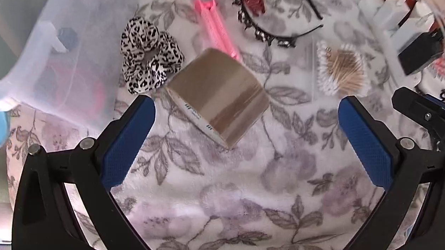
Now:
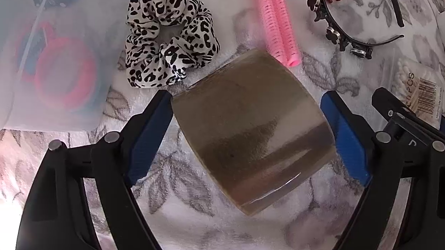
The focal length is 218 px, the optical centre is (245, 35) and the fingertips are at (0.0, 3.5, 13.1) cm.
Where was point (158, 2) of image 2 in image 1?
[141, 34]
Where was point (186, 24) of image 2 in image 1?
[161, 47]
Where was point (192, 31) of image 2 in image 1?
[166, 49]
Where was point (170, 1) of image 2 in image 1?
[149, 33]
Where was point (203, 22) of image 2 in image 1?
[171, 43]
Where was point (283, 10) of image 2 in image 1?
[221, 26]
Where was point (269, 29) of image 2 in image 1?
[214, 40]
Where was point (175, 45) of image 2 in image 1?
[156, 59]
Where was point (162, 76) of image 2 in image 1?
[151, 81]
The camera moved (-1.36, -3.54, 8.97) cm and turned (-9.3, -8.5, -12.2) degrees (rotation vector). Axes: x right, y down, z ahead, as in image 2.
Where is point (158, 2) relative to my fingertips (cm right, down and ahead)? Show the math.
In image 1: (141, 34)
Lens distortion: too large to triangulate
Depth by eye ≈ 14.3 cm
Right of the camera ≈ -6.1 cm
Down from the camera ≈ -2.3 cm
Offset = (right, down, depth) − fingertips = (-6.1, -2.3, 14.3) − (0.0, 3.5, 13.1) = (-6.1, -5.8, 1.2) cm
Between the fingers? no
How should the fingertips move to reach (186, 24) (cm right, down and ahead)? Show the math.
In image 1: (161, 47)
Lens distortion: small
Corrected for the turn = (161, 47) rotated by (9.3, 8.5, 12.2) degrees = (199, -2)
Shift in y = -2 − 24 = -26 px
Pixels from centre = -2 − 35 = -37 px
Depth = (focal length × move down − pixels from centre × move ahead) / shift = (218 × (-3.54) − (-37) × 8.97) / (-26) = (-771.72 − (-331.89)) / (-26) = -439.83 / (-26) = 16.9 cm
Right of the camera = (x − centre x) × depth / focal length = (186 − 245) × 16.9 / 218 = -4.6 cm
Down from the camera = (y − centre y) × depth / focal length = (24 − 35) × 16.9 / 218 = -0.9 cm
Offset = (right, down, depth) − fingertips = (-4.6, -0.9, 16.9) − (0.0, 3.5, 13.1) = (-4.6, -4.4, 3.8) cm
Between the fingers? no
